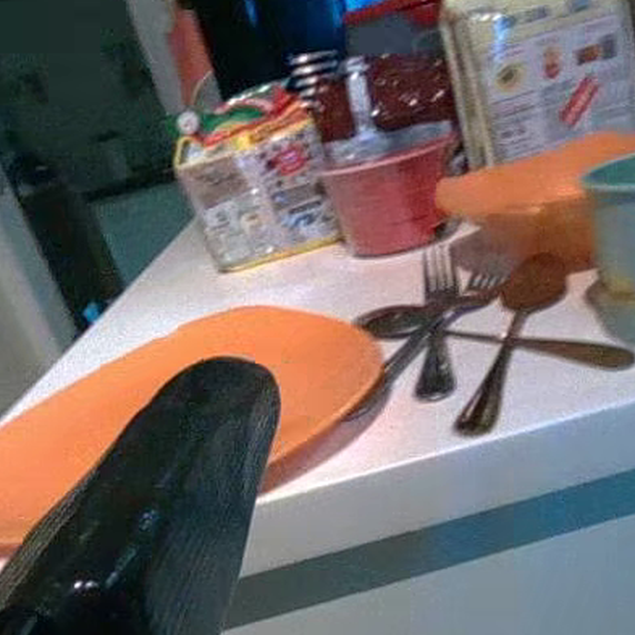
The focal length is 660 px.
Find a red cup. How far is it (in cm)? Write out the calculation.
Pixel: (383, 199)
Edge pixels: (387, 157), (413, 247)
Apparent size = √((413 − 387)² + (247 − 157)²) = 94 px
True size ≈ 8.0 cm
Depth = focal length × true size / apparent size = 660 × 8.0 / 94 = 56.2 cm
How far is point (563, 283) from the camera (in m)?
0.405
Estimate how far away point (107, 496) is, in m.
0.065
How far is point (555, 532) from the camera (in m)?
0.319
